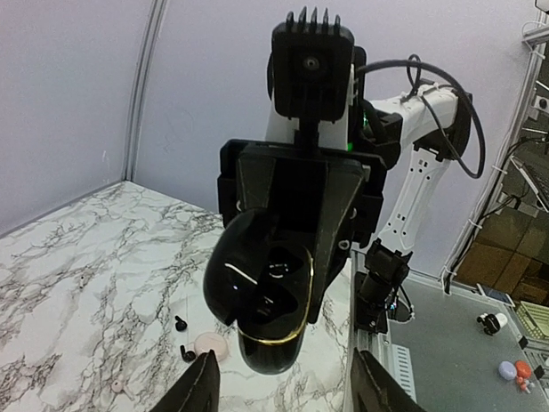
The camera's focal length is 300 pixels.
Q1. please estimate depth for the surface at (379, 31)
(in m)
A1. 0.605 meters

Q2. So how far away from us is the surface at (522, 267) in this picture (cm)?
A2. 220.0 centimeters

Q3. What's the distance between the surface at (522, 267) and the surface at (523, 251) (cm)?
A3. 18.4 centimeters

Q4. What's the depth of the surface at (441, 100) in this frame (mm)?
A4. 348 millimeters

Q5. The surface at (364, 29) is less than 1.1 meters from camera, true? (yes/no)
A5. yes

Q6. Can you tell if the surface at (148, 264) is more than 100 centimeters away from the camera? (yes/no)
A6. no

